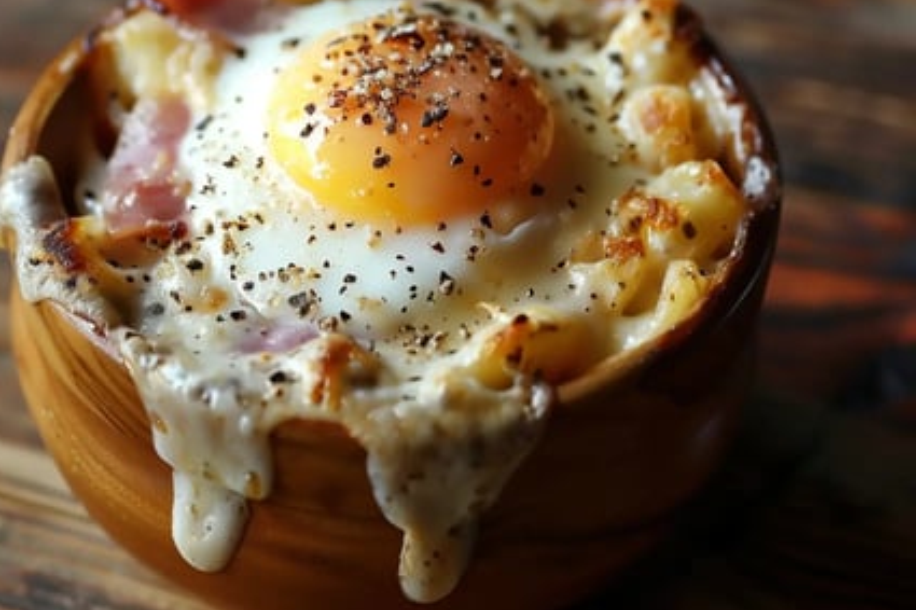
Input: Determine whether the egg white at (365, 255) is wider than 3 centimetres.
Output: yes
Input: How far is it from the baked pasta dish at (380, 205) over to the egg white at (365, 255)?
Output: 0.8 centimetres
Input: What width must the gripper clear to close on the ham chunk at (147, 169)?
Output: 1.2 centimetres
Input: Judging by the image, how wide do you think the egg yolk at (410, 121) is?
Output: 4.1 centimetres
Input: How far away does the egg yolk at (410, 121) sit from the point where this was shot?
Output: 36.7 centimetres
